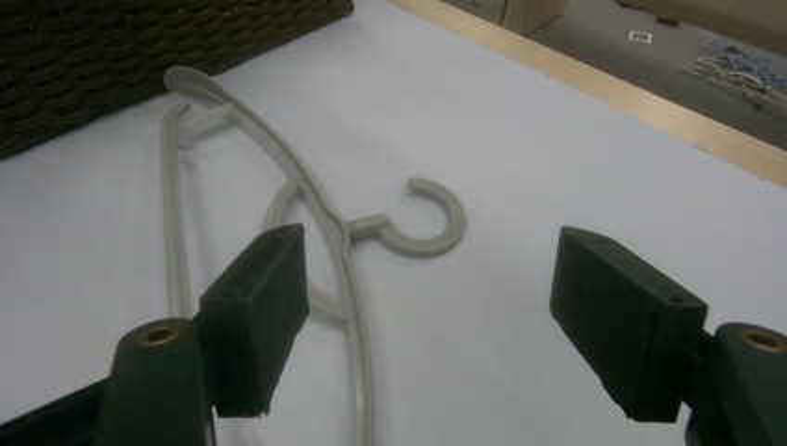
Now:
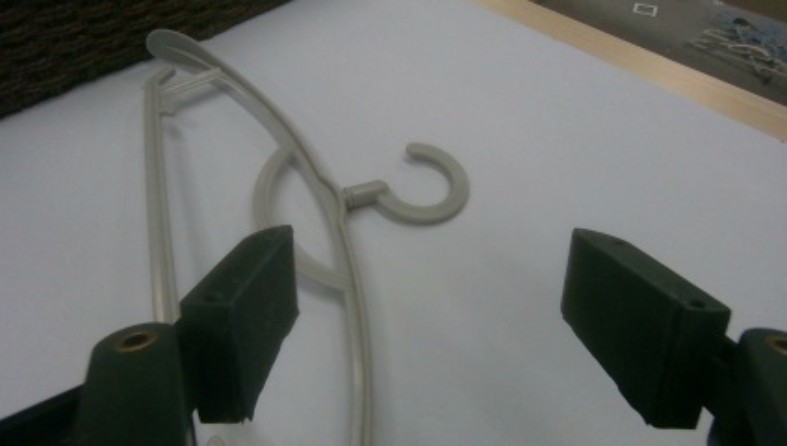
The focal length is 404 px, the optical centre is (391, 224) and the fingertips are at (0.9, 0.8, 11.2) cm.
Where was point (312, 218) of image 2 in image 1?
[318, 249]
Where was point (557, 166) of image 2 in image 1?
[550, 199]
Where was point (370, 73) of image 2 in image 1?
[373, 109]
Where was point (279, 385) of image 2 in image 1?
[286, 410]
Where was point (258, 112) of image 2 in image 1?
[268, 146]
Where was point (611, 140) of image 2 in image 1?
[601, 174]
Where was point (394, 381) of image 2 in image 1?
[394, 406]
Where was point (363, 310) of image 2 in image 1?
[365, 338]
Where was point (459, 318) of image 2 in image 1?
[456, 346]
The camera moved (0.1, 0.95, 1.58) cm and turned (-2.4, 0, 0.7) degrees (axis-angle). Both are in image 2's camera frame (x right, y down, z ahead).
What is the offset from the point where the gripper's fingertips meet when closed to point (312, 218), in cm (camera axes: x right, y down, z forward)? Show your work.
In image 1: (318, 249)
Lens distortion: small
Corrected for the turn = (318, 249) rotated by (2.4, 0, -0.7) degrees = (318, 233)
Shift in y = 233 - 218 = 15 px
Pixels from centre = 233 - 224 = 9 px
Depth = (focal length * move down - pixels from centre * move ahead) / shift = (404 * 0.95 - 9 * 1.58) / 15 = (383.8 - 14.22) / 15 = 369.58 / 15 = 24.6 cm
Right of the camera = (x - centre x) * depth / focal length = (312 - 391) * 24.6 / 404 = -4.8 cm
Down from the camera = (y - centre y) * depth / focal length = (218 - 224) * 24.6 / 404 = -0.4 cm
Offset = (right, down, depth) - fingertips = (-4.8, -0.4, 24.6) - (0.9, 0.8, 11.2) = (-5.7, -1.2, 13.4) cm
Between the fingers? no
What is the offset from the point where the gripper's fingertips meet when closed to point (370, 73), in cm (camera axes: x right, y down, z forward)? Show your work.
In image 1: (373, 109)
Lens distortion: small
Corrected for the turn = (373, 109) rotated by (2.4, 0, -0.7) degrees = (371, 91)
Shift in y = 91 - 73 = 18 px
Pixels from centre = 91 - 224 = -133 px
Depth = (focal length * move down - pixels from centre * move ahead) / shift = (404 * 0.95 - (-133) * 1.58) / 18 = (383.8 - (-210.14)) / 18 = 593.94 / 18 = 33.0 cm
Right of the camera = (x - centre x) * depth / focal length = (370 - 391) * 33.0 / 404 = -1.7 cm
Down from the camera = (y - centre y) * depth / focal length = (73 - 224) * 33.0 / 404 = -12.3 cm
Offset = (right, down, depth) - fingertips = (-1.7, -12.3, 33.0) - (0.9, 0.8, 11.2) = (-2.6, -13.1, 21.8) cm
Between the fingers? no
